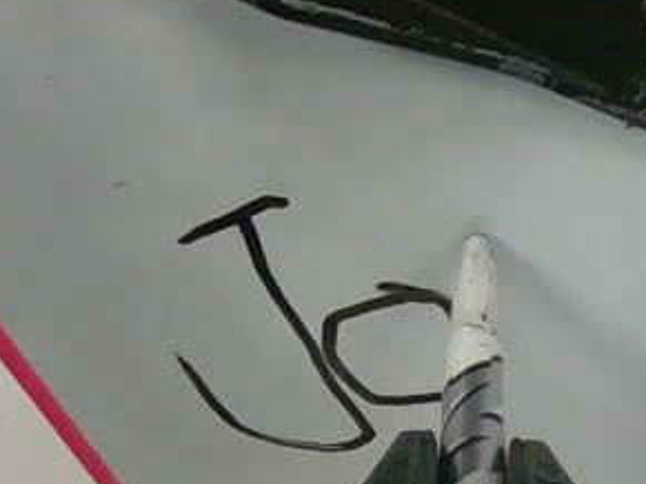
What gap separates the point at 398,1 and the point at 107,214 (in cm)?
8.8

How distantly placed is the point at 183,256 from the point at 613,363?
9.4 cm

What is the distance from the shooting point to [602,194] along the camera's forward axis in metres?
0.18

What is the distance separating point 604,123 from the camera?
0.560ft

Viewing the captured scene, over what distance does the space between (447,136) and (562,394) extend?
0.07m

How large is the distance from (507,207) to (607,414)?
61mm

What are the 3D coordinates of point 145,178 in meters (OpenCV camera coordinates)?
(-0.033, -0.012, 0.198)

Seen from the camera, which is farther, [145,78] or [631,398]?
[631,398]

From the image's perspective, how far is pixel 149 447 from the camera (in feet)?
0.81

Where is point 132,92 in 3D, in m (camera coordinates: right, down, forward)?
(-0.033, -0.027, 0.187)

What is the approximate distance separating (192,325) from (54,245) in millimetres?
32

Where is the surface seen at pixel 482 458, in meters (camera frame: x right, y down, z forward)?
(0.022, 0.029, 0.128)

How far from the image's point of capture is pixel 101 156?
0.647 ft

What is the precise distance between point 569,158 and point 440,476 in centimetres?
7.6

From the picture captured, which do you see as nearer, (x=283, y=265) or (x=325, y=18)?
(x=325, y=18)

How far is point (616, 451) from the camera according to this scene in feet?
0.72

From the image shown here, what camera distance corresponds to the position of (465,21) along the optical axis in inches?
5.69

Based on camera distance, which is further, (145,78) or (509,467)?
(145,78)

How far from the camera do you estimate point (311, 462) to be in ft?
0.79

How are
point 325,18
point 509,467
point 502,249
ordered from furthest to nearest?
point 502,249 > point 325,18 > point 509,467

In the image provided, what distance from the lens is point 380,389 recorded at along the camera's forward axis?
220 mm

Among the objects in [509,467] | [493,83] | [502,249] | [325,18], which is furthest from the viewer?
[502,249]

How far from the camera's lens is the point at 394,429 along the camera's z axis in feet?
0.75
